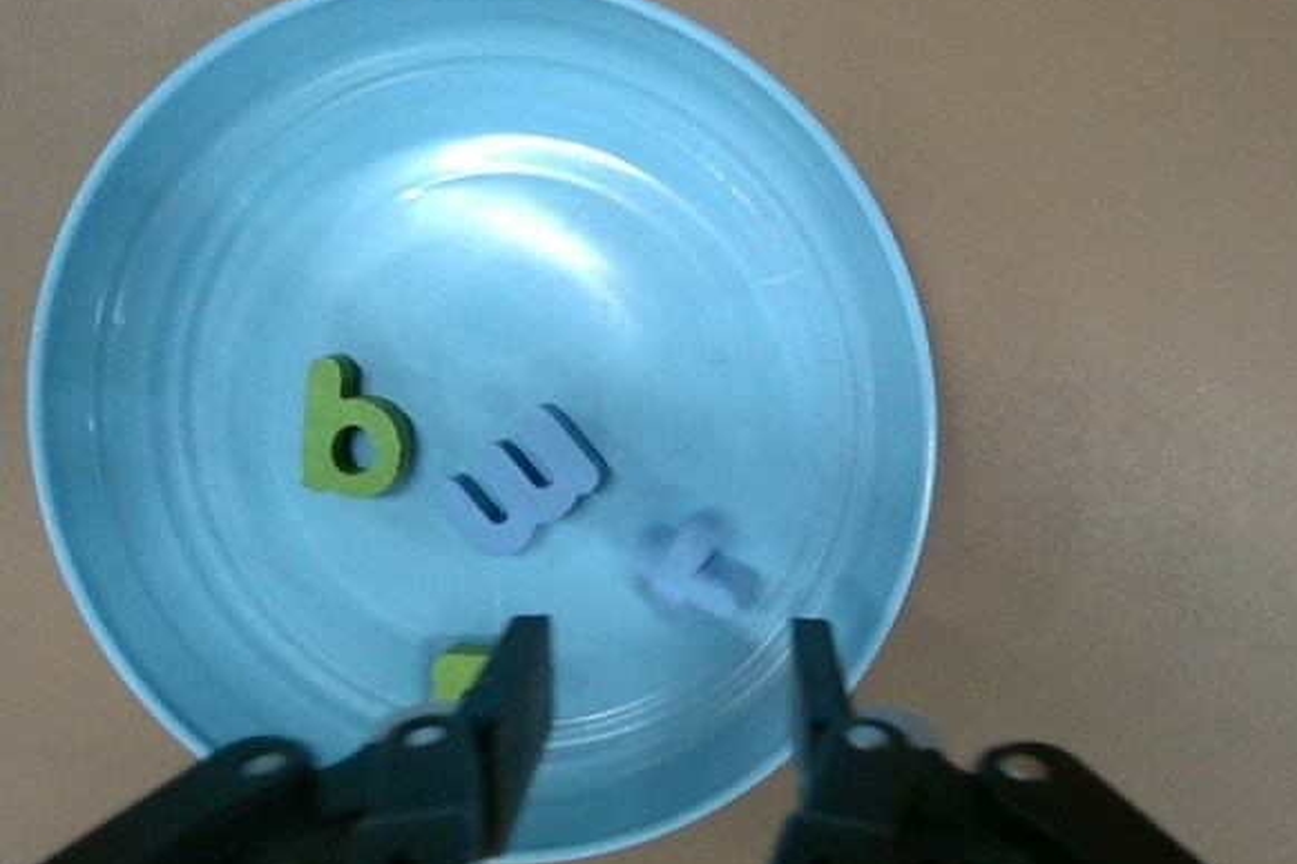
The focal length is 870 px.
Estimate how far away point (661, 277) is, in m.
0.20
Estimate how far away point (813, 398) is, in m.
0.20
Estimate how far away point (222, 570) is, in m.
0.21
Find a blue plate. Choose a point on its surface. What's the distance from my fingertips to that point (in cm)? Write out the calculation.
Where the fingertips would meet: pixel (667, 696), depth ≈ 16.4 cm
Blue plate: pixel (559, 204), depth ≈ 20.3 cm
Ahead = object depth − fingertip depth = 20.3 − 16.4 = 3.9 cm
Right of the fingertips ≈ -2.8 cm
Down from the fingertips ≈ -10.1 cm
Distance = √(ahead² + right² + down²) = √(3.9² + (-2.8)² + (-10.1)²) = 11.2 cm
